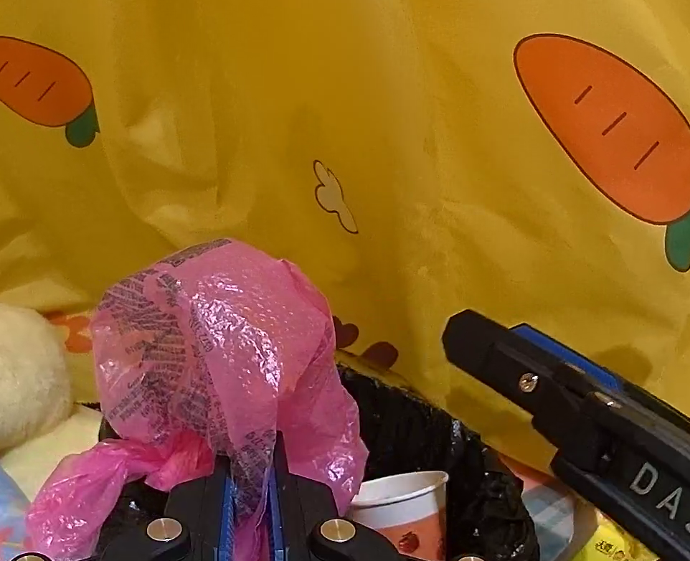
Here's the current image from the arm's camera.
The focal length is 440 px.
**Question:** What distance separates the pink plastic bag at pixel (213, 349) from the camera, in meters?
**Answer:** roughly 0.090 m

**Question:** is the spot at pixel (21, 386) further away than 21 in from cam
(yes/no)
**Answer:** no

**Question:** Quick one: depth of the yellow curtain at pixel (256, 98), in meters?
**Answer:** roughly 0.328 m

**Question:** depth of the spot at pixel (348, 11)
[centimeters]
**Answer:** roughly 22.6 cm

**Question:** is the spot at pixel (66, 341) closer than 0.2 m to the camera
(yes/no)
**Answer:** no

